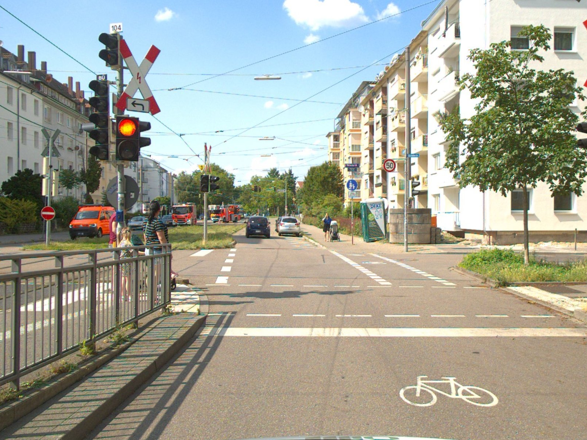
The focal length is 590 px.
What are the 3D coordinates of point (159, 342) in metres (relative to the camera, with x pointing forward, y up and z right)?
(6.56, -1.28, -1.46)

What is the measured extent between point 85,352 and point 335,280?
354 inches

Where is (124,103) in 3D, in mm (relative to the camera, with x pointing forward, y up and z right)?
(10630, 1965, -2996)

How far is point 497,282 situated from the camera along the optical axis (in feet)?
41.9

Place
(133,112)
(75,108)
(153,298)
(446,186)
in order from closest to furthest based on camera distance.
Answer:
(153,298) < (133,112) < (446,186) < (75,108)

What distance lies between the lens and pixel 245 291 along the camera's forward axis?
38.4 ft

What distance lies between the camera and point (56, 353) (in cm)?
509

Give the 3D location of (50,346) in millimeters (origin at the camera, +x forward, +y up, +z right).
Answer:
(4919, -980, -1977)

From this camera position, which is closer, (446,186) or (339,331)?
(339,331)

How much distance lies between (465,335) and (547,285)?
6.17m

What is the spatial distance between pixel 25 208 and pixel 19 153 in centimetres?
1639

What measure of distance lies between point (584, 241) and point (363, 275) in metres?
21.1

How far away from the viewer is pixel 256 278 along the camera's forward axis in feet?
47.8

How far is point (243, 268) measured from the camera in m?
16.9

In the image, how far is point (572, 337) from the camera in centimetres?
716

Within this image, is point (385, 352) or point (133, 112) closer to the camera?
point (385, 352)

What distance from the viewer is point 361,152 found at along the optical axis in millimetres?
75424

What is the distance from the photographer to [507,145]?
14.6m

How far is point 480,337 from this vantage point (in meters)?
7.21

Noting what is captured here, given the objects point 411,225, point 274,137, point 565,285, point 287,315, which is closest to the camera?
point 287,315

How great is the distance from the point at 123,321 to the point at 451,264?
14488 mm

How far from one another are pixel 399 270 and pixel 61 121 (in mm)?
65918

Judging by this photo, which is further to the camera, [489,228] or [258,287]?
[489,228]
